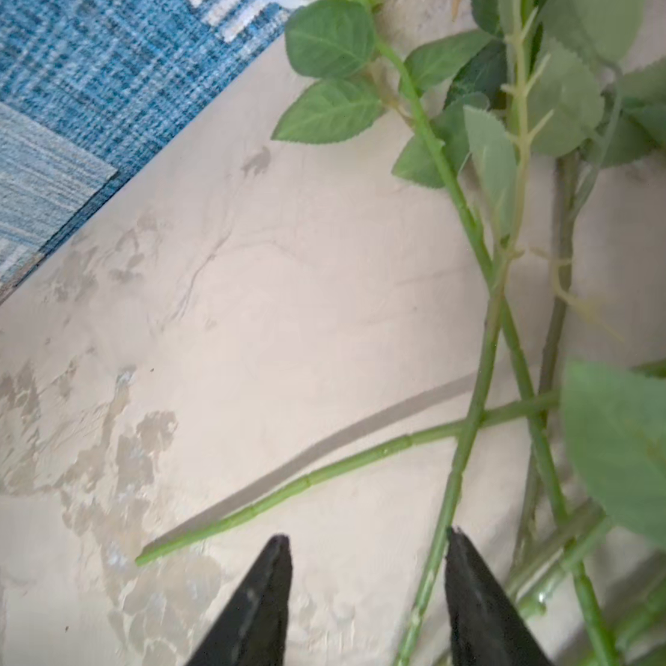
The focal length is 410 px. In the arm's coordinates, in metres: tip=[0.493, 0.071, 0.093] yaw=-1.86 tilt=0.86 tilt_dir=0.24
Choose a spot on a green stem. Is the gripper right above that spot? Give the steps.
Green stem: at (473, 228)
Spot straight below the gripper: (456, 517)
Gap right in the image ≈ 0.015 m
Gap up in the image ≈ 0.106 m
Image right, in the arm's axes = (cos(yaw), sin(yaw)) = (cos(-1.86), sin(-1.86)) = (-0.285, -0.958)
Image up, in the arm's axes = (-sin(yaw), cos(yaw)) = (0.958, -0.285)
Move = gap right × image right + gap up × image up = 0.015 × (-0.285, -0.958) + 0.106 × (0.958, -0.285) = (0.097, -0.045) m
New position = tip + move = (0.493, 0.071) + (0.097, -0.045) = (0.590, 0.026) m
Distance to move = √(0.097² + (-0.045)²) = 0.107 m
Lined up (within 0.02 m)? 0.107 ≥ 0.02, so no
